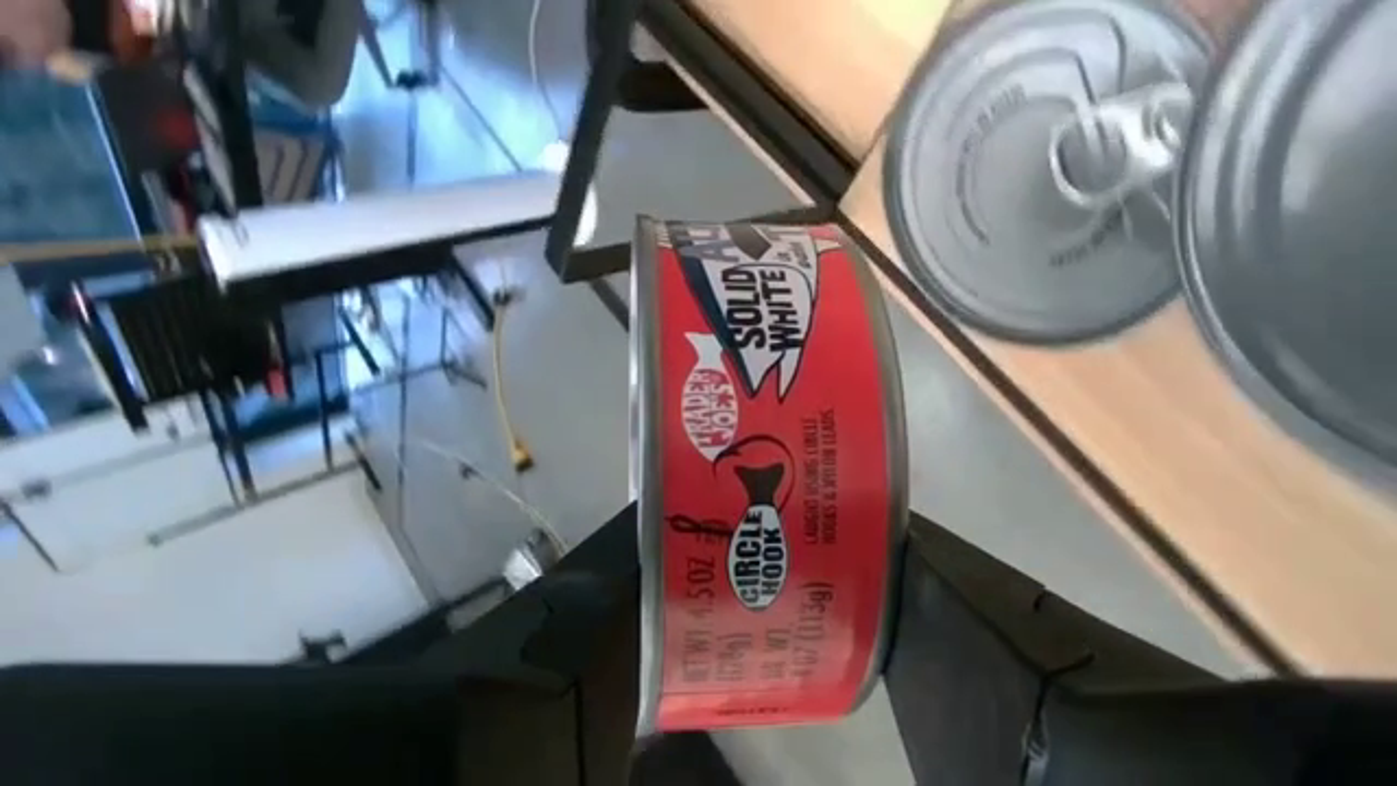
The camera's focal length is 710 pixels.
Q: Would the red-labelled can make it through a 5 centimetres-wide passage? (Y/N)
A: Y
Q: Which one is closer up, the silver tin lid at [1051, 269] or the red-labelled can?
A: The red-labelled can
Q: How long does the red-labelled can measure from end to end? Don't use digits.
A: Seven centimetres
